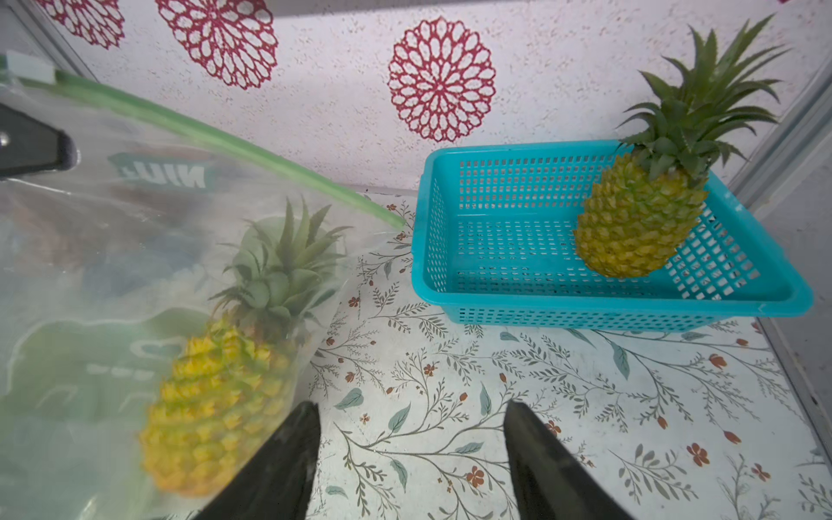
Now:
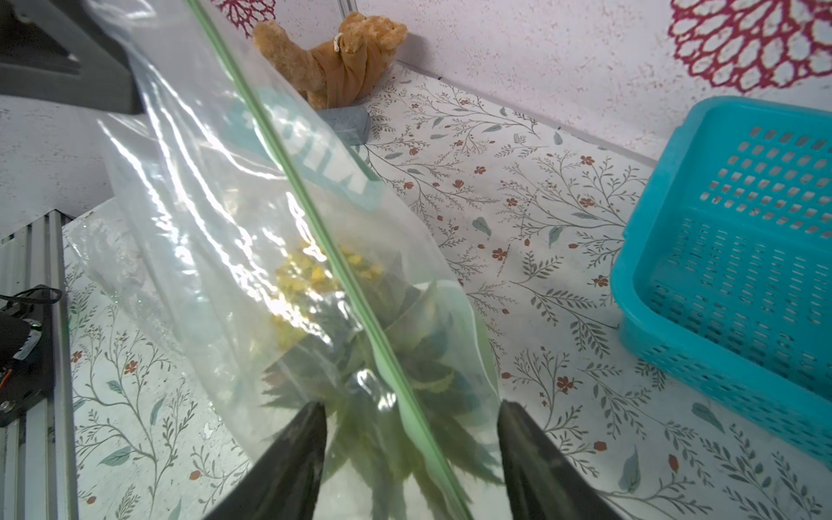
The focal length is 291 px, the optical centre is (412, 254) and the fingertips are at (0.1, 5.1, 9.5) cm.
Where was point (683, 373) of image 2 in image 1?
[483, 319]
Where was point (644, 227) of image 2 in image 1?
[420, 241]
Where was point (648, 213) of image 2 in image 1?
[420, 234]
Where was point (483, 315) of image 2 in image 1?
[357, 355]
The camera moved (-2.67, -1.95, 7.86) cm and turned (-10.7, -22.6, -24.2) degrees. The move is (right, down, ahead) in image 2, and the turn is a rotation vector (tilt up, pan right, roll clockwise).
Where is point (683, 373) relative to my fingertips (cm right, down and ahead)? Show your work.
Match in image 1: (483, 319)
Lens distortion: small
Without the rotation = (483, 319) rotated by (10.7, 22.6, 24.2) degrees = (587, 324)
Disparity in x = 587 - 683 = -96 px
Pixels from centre = 587 - 412 = 175 px
Depth = (focal length · move right - pixels from centre · move ahead) / disparity = (291 · (-2.67) - 175 · 7.86) / (-96) = (-776.97 - 1375.5) / (-96) = -2152.47 / (-96) = 22.4 cm
Right of the camera ≈ 20.9 cm
Down from the camera ≈ 8.6 cm
Offset = (right, down, depth) - fingertips = (20.9, 8.6, 22.4) - (0.1, 5.1, 9.5) = (20.8, 3.5, 12.9) cm
Between the fingers? no
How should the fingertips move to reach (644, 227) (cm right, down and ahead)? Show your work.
Match in image 1: (420, 241)
Lens distortion: small
Without the rotation = (420, 241) rotated by (10.7, 22.6, 24.2) degrees = (559, 214)
Disparity in x = 559 - 644 = -85 px
Pixels from centre = 559 - 412 = 147 px
Depth = (focal length · move right - pixels from centre · move ahead) / disparity = (291 · (-2.67) - 147 · 7.86) / (-85) = (-776.97 - 1155.42) / (-85) = -1932.39 / (-85) = 22.7 cm
Right of the camera = (x - centre x) · depth / focal length = (644 - 412) · 22.7 / 291 = 18.1 cm
Down from the camera = (y - centre y) · depth / focal length = (227 - 254) · 22.7 / 291 = -2.1 cm
Offset = (right, down, depth) - fingertips = (18.1, -2.1, 22.7) - (0.1, 5.1, 9.5) = (18.0, -7.2, 13.2) cm
Between the fingers? no
